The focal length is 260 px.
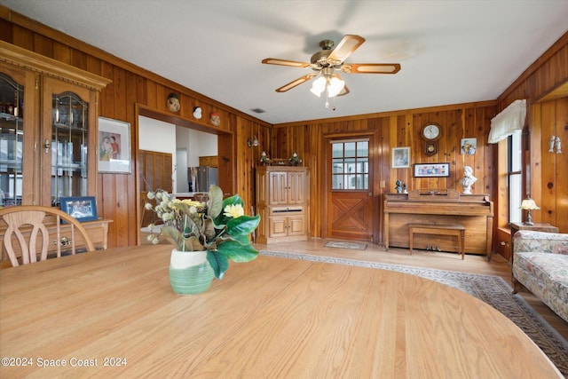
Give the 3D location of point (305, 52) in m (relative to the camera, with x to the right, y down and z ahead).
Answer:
(0.21, -1.32, 2.54)

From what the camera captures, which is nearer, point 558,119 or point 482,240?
point 558,119

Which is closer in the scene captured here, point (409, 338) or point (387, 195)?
point (409, 338)

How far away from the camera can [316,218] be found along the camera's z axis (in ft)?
17.3

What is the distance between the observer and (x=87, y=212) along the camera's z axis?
2.15m

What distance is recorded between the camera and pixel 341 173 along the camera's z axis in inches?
203

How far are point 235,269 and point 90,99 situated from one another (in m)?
2.15

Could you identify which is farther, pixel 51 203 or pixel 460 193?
pixel 460 193

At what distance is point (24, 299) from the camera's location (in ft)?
2.48

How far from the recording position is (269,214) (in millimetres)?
4754

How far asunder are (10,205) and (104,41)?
1521 millimetres

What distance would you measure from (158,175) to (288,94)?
14.2 ft

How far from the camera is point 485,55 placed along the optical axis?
102 inches

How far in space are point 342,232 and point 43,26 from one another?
15.7 ft

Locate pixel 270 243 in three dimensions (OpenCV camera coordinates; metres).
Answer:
(-0.25, 0.97, 4.69)

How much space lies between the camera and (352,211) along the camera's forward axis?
500 cm

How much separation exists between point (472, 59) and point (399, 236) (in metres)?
2.63

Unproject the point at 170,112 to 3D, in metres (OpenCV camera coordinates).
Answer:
(-1.42, -0.97, 3.29)

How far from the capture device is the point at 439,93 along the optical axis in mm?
3670

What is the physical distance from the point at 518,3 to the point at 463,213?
104 inches

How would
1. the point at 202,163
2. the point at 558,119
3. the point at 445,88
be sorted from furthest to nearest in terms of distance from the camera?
the point at 202,163, the point at 445,88, the point at 558,119

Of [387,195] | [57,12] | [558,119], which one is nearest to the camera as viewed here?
[57,12]

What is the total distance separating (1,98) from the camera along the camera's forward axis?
1781 millimetres
